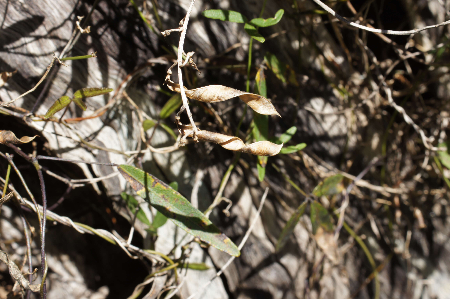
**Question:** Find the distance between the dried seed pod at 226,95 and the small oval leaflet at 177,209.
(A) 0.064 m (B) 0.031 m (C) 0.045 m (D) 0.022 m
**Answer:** (C)

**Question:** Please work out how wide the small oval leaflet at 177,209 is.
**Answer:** 0.009 m.

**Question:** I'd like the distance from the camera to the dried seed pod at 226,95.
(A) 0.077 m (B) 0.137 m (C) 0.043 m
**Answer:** (A)

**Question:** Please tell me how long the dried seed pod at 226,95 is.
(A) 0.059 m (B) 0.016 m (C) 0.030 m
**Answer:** (C)

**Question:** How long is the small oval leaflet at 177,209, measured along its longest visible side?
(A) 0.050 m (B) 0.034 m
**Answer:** (A)

